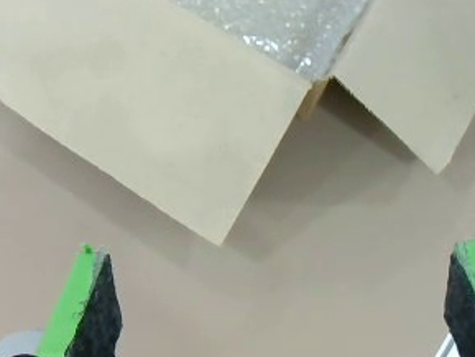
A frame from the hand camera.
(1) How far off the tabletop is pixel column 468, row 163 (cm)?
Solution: 0.0
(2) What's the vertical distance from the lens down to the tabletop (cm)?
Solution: 43.3
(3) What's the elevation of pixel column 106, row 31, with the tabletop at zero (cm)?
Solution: 8.3
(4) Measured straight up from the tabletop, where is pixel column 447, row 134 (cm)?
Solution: 4.8
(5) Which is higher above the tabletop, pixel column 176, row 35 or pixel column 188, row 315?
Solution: pixel column 176, row 35
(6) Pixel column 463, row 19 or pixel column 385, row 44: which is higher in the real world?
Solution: pixel column 385, row 44
